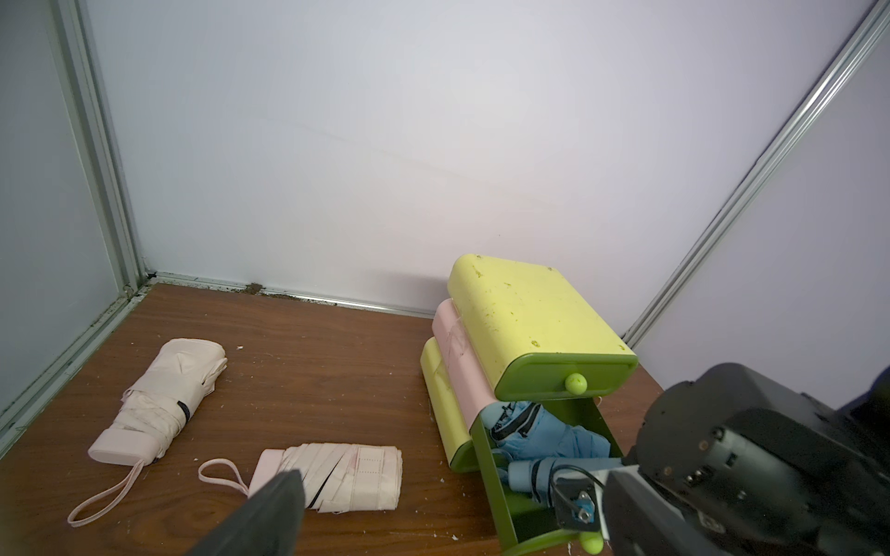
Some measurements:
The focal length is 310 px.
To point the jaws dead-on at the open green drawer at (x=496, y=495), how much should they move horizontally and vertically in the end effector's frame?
right 5.2 cm, down 21.8 cm
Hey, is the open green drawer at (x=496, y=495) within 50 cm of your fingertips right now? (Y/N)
Y
